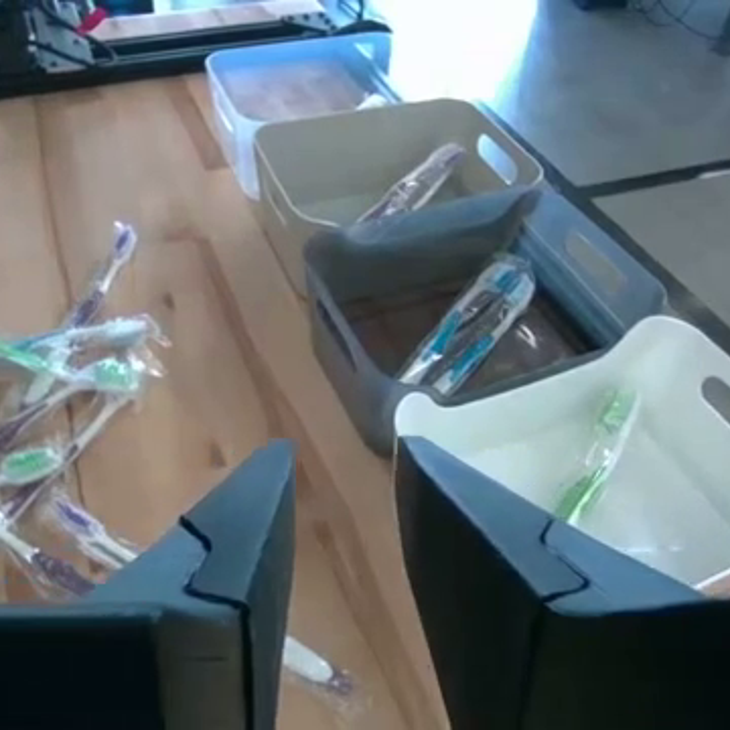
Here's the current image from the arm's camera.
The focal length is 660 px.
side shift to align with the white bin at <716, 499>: 234 millimetres right
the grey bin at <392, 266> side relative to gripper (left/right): Right
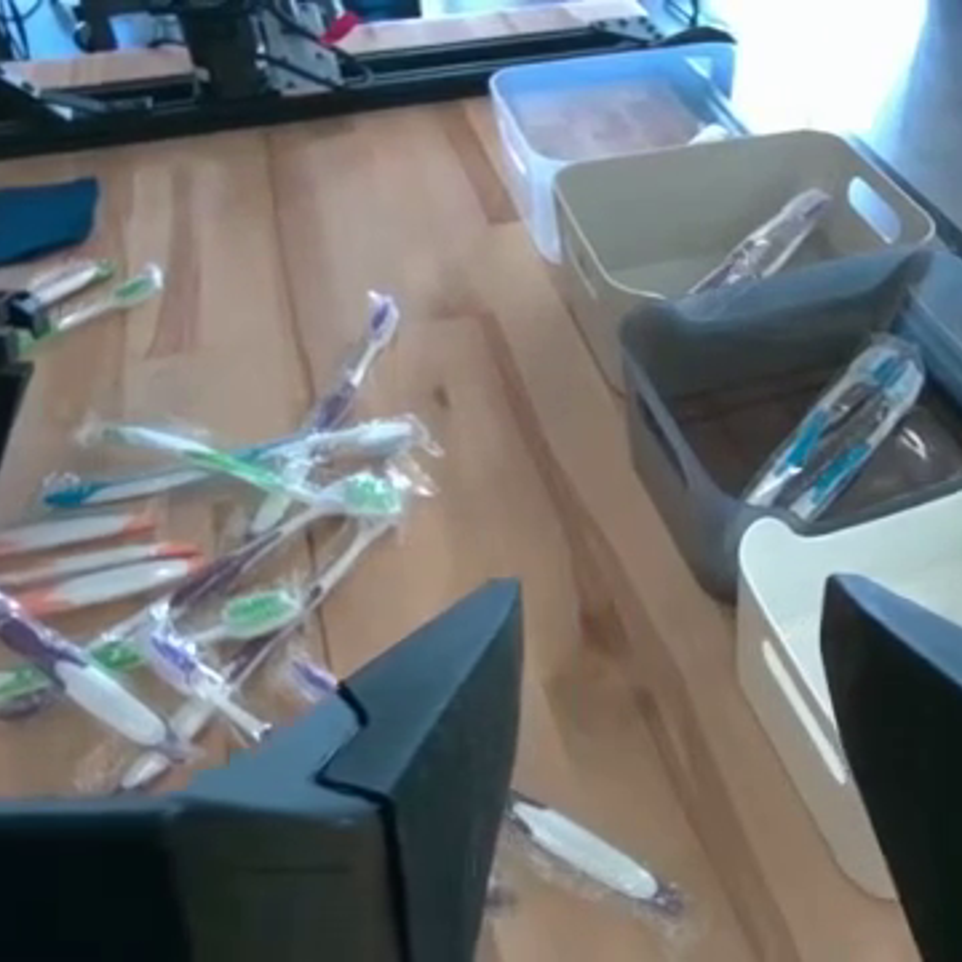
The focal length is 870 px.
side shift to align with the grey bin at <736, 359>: 58 millimetres right
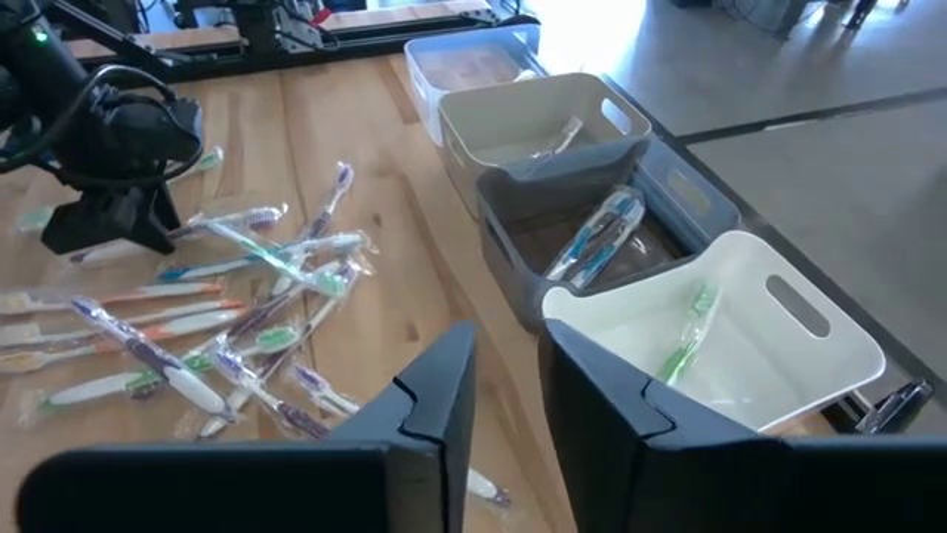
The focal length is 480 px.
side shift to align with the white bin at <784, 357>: 236 millimetres right
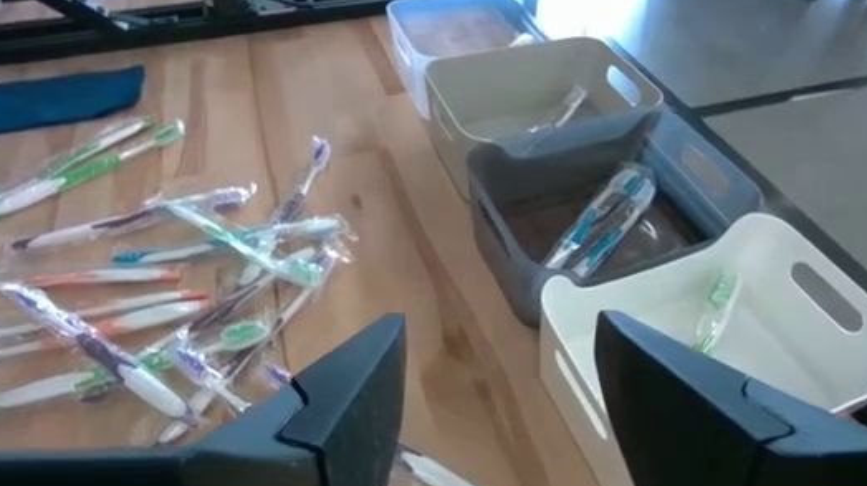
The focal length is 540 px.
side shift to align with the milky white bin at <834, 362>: 241 millimetres right
